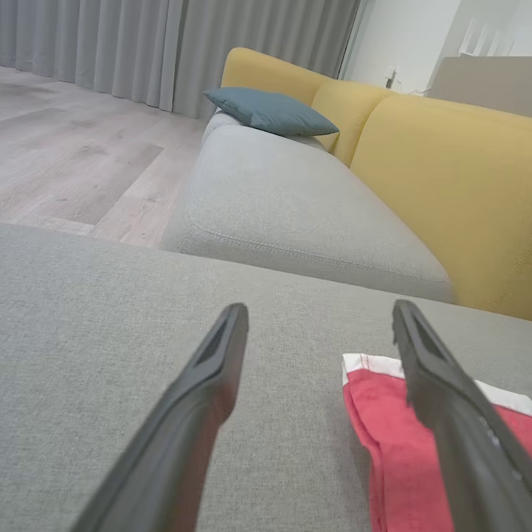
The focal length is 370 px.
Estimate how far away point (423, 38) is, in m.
1.897
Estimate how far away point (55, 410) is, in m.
0.210
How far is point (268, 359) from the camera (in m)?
0.299
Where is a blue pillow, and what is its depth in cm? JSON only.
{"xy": [269, 111], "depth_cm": 158.8}
